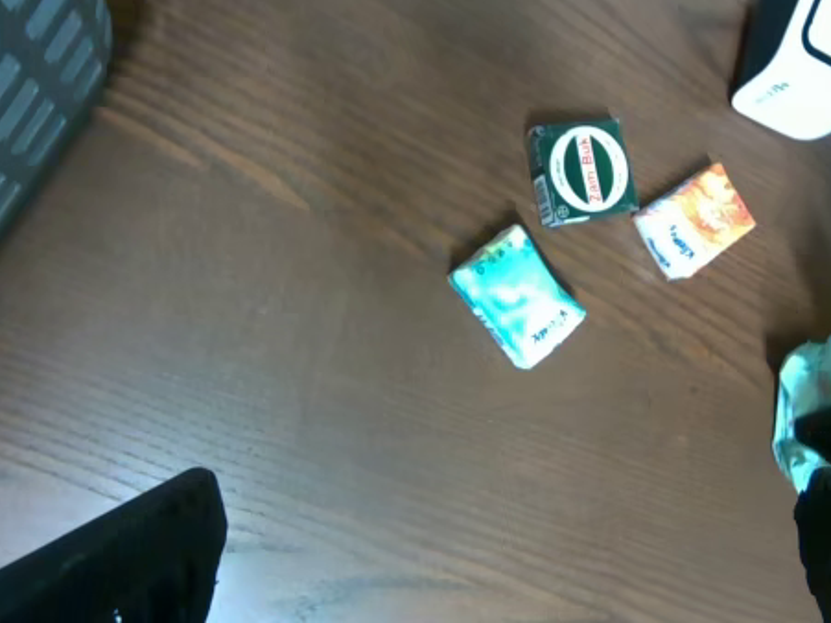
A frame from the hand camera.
Prompt: What's the distance from my viewpoint to the round label at 588,161 in centimeters? A rough figure will do.
Response: 39

Prompt: Suppose you drive the end effector forward by 50 cm. Would you still come up short of the teal packet at 511,292?
Response: No

Prompt: gripper to the round label at 588,161: go left or go right?
Response: right

